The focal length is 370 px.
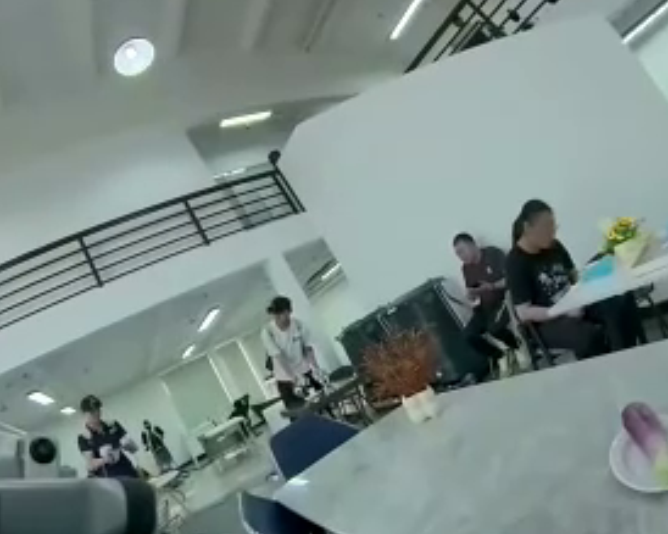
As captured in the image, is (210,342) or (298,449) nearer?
(298,449)

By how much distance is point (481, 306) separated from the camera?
3504 mm

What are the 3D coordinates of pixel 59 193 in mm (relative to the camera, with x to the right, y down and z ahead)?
(-3588, -1219, 4219)

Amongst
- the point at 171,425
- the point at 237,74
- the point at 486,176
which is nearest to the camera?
the point at 486,176

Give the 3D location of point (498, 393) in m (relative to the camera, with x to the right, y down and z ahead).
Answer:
(0.457, 0.314, 0.983)

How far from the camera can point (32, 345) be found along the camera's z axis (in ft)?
10.867

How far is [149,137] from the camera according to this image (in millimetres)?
5245

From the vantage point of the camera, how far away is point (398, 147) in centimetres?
427.8

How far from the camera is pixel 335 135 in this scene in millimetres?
4904

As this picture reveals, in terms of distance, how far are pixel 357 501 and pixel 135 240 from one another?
4.669m

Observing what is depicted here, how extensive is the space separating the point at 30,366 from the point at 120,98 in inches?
172.76

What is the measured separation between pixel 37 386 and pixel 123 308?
2082 millimetres

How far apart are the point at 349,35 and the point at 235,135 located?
337.7 centimetres

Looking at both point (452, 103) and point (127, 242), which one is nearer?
point (452, 103)

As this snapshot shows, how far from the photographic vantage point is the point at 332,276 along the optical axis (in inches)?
259.32

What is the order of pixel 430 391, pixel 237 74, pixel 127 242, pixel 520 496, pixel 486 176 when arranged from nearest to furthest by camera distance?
pixel 520 496 → pixel 430 391 → pixel 486 176 → pixel 127 242 → pixel 237 74

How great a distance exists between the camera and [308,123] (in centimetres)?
516.5

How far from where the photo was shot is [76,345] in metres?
3.764

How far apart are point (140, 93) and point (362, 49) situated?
188.87 inches

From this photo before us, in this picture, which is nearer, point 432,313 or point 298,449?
point 298,449

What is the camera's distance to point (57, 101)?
4.651 meters

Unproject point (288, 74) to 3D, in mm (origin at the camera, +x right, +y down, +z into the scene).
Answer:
(-669, -3657, 7024)

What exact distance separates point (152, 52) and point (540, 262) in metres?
4.628
